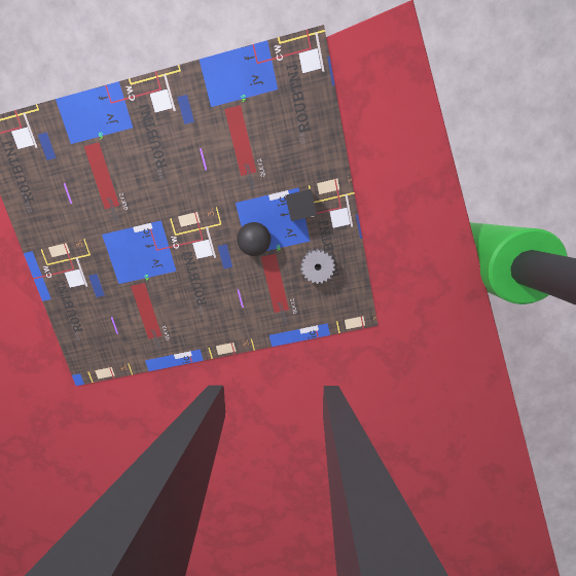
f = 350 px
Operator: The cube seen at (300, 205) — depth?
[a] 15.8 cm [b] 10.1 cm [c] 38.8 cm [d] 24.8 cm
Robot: [c]
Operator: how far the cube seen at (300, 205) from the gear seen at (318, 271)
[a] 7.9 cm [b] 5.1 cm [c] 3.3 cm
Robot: [a]
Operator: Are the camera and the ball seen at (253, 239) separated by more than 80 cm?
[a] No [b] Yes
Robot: [a]
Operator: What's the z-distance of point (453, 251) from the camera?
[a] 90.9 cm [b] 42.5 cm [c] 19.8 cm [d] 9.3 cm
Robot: [b]
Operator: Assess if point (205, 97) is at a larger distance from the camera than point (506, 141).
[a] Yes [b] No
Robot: [b]
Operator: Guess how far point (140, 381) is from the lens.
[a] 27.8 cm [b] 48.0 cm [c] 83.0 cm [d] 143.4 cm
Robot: [b]
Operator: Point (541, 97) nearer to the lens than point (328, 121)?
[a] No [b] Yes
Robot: [a]
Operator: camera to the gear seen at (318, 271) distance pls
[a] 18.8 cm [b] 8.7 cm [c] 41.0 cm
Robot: [c]
